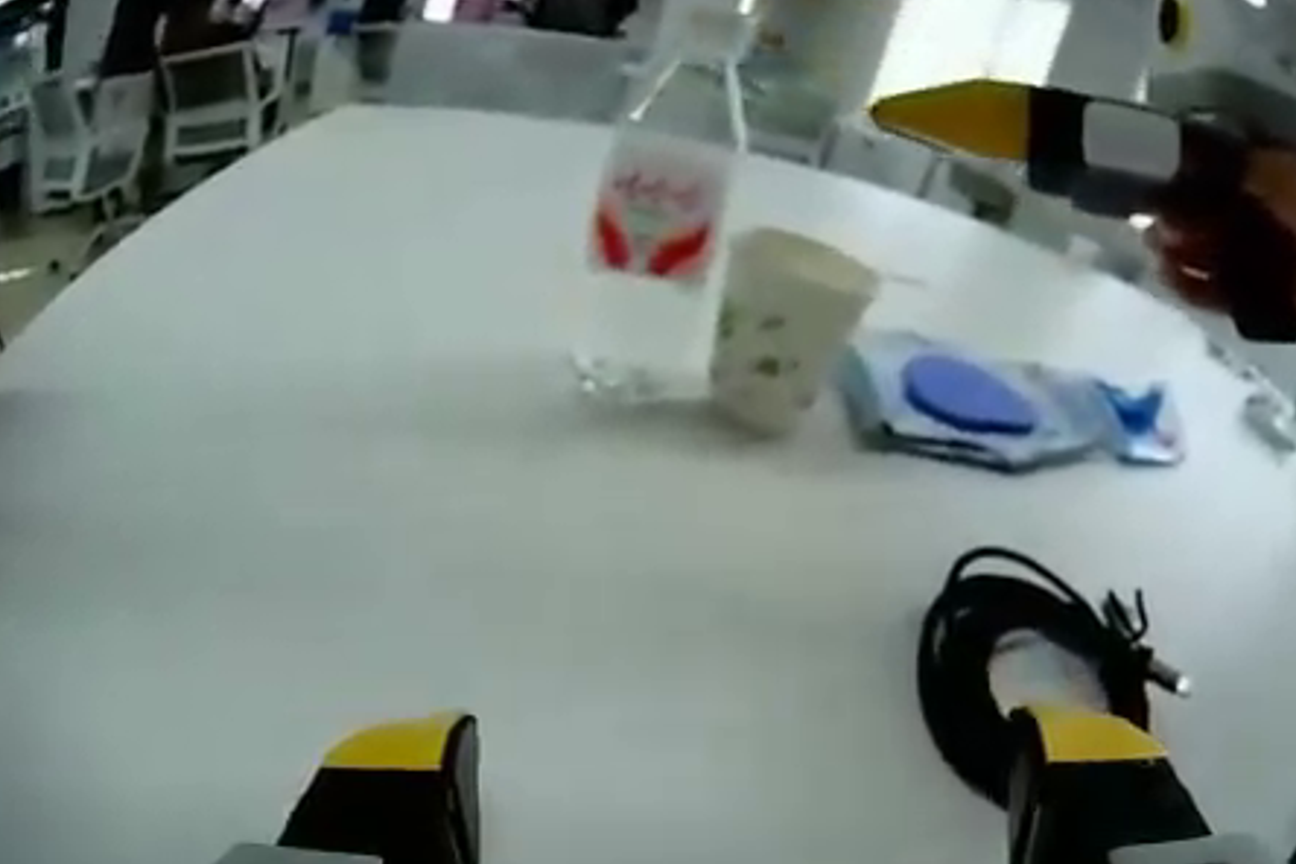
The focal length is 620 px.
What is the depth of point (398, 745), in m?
0.086
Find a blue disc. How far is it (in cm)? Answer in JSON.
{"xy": [964, 395], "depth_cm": 36.8}
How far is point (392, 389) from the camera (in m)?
0.242
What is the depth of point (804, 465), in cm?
28.1
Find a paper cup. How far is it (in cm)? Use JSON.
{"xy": [795, 293], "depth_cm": 24.3}
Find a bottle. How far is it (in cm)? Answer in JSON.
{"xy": [652, 246], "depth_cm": 23.2}
